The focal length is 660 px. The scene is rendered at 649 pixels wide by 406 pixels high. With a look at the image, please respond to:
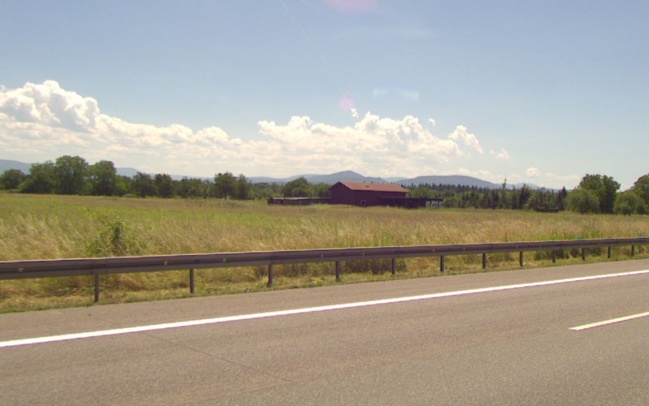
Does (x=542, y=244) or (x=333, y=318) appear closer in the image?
(x=333, y=318)

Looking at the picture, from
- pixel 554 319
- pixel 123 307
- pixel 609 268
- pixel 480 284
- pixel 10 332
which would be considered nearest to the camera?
pixel 10 332

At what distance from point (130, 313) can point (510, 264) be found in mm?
13797

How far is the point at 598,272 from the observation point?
57.5 ft

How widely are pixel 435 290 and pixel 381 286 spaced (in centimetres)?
135

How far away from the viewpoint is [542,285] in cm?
1436

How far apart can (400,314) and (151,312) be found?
3912 millimetres

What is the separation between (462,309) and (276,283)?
5377 mm

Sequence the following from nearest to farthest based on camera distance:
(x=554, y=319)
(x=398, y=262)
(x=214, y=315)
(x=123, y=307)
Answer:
(x=554, y=319) → (x=214, y=315) → (x=123, y=307) → (x=398, y=262)

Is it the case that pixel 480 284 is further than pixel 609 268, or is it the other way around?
pixel 609 268

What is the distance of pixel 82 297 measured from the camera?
1276cm

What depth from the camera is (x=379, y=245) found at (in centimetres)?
1662

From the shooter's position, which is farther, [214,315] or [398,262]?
[398,262]

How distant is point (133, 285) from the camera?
572 inches

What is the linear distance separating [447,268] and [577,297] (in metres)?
6.55

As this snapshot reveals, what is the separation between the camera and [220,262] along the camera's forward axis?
45.1 feet

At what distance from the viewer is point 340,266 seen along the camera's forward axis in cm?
1622

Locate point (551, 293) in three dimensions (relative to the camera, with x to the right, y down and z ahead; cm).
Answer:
(445, 170, 1272)

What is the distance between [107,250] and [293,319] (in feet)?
21.8

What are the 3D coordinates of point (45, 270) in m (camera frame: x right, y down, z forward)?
(-4.88, 1.14, 11.57)

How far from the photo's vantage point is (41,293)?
13238mm

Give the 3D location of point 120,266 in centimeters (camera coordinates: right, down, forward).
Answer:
(-383, 116, 1242)

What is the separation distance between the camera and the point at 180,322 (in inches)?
389
